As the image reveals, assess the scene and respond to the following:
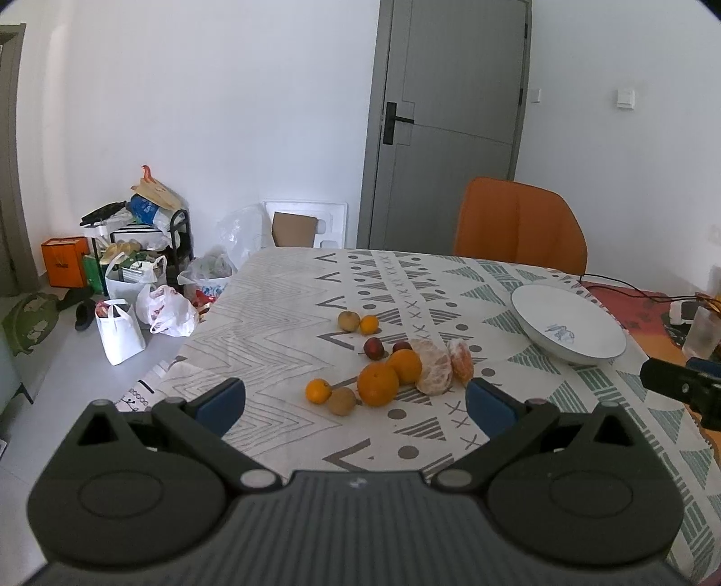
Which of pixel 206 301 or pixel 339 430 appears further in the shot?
pixel 206 301

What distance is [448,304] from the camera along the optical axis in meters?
0.50

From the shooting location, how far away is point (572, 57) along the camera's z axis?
3.369ft

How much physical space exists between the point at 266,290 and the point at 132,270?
1378 mm

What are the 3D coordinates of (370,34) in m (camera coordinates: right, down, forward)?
(0.065, -1.411, 1.351)

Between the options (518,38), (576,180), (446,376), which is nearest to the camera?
(446,376)

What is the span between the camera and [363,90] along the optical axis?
151.5 cm

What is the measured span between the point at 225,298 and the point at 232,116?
153.5cm

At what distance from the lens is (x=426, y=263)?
64.9cm

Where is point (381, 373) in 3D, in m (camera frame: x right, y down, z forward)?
(0.023, 0.068, 0.319)

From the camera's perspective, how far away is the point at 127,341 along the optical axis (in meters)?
1.25

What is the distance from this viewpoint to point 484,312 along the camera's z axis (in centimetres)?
49.6

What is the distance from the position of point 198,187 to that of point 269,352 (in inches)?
67.54

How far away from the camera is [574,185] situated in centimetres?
122.5

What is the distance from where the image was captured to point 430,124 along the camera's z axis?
1.61 m

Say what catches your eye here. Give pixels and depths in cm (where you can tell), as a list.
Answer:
- clear container (703, 331)
- counter (280, 316): 44.5 cm
- white plate (569, 325): 48.1 cm

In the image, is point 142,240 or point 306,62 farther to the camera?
point 142,240

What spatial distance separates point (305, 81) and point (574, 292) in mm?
1611
